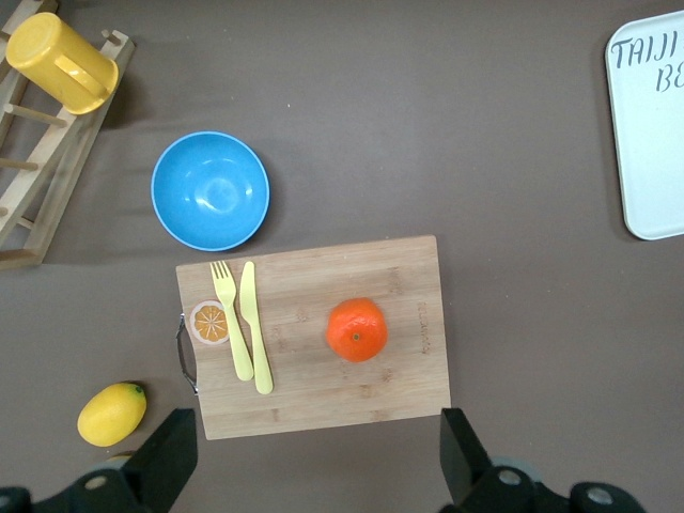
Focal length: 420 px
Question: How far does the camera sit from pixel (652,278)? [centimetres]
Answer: 53.5 cm

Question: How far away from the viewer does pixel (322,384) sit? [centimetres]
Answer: 53.8 cm

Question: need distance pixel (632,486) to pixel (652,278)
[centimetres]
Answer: 29.3 cm

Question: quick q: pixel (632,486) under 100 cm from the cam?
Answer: yes

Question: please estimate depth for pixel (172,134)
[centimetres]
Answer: 51.1 cm

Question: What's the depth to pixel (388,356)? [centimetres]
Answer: 53.3 cm

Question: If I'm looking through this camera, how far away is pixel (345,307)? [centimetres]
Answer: 48.8 cm

